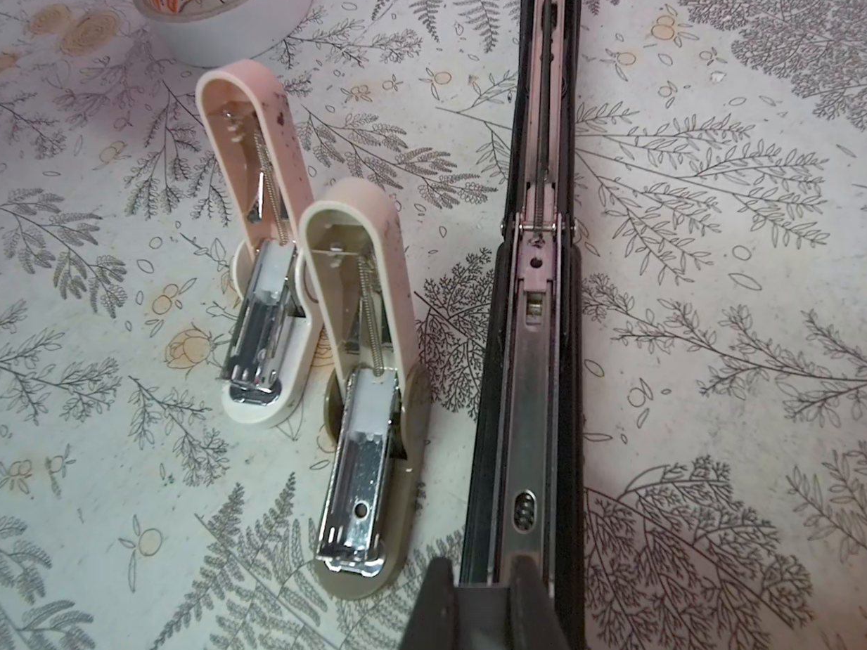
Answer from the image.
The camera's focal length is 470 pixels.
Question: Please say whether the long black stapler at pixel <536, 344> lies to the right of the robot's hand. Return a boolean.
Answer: true

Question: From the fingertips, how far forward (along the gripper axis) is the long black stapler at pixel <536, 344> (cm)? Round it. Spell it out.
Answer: six centimetres

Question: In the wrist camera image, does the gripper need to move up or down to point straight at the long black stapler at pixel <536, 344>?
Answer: up

